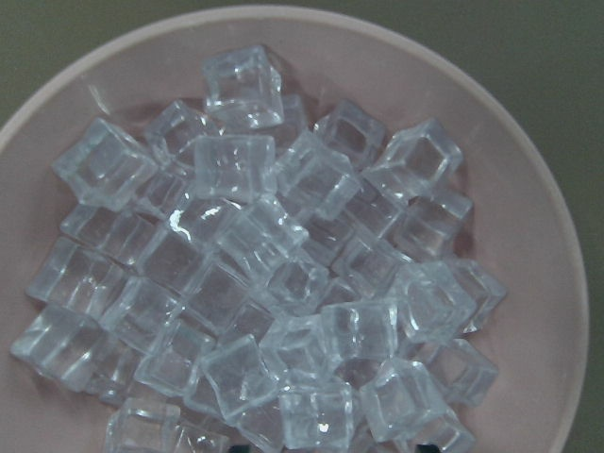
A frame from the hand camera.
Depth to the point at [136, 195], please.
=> 15.9 cm.
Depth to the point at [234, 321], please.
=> 17.8 cm.
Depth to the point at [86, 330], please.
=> 16.3 cm.
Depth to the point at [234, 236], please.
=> 16.9 cm.
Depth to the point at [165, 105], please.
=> 15.0 cm.
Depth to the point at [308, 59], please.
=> 14.4 cm.
